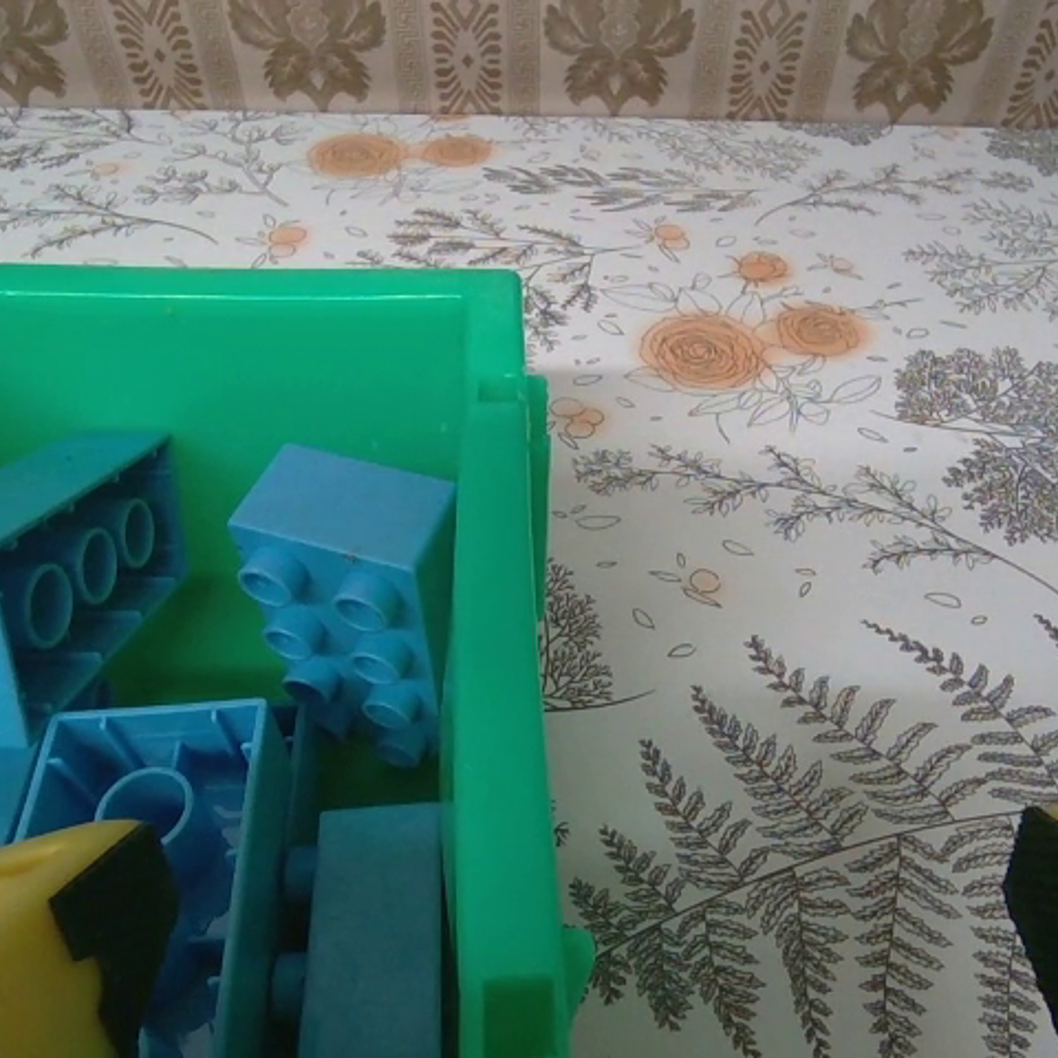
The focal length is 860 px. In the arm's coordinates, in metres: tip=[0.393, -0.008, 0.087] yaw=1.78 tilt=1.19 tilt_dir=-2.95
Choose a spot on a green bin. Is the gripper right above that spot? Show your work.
Green bin: at (499, 728)
Where the gripper would land: (577, 1029)
Error right in the picture ≈ -0.011 m
Error up in the picture ≈ 0.012 m
Picture right, in the arm's axes = (cos(yaw), sin(yaw)) = (cos(1.78), sin(1.78)) = (-0.208, 0.978)
Picture up, in the arm's axes = (-sin(yaw), cos(yaw)) = (-0.978, -0.208)
Move = error right · picture right + error up · picture up = -0.011 · (-0.208, 0.978) + 0.012 · (-0.978, -0.208) = (-0.009, -0.013) m
New position = tip + move = (0.393, -0.008) + (-0.009, -0.013) = (0.384, -0.021) m
Distance to move = √((-0.009)² + (-0.013)²) = 0.016 m
Lined up (within 0.02 m)? 0.016 < 0.02, so yes
